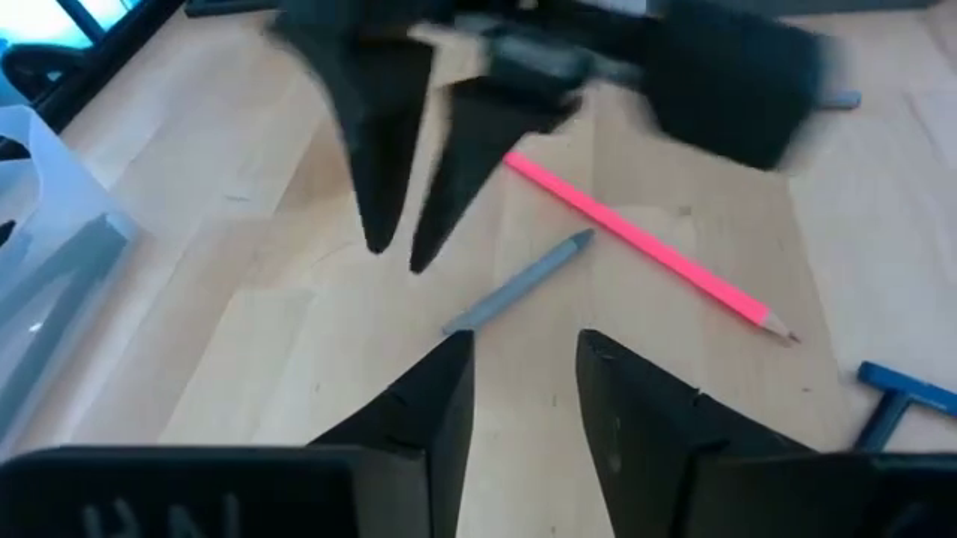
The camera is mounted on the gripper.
Say how far the tool tip is from the grey stick at column 516, row 284. Answer in a sentence.

The gap is 0.121 m.

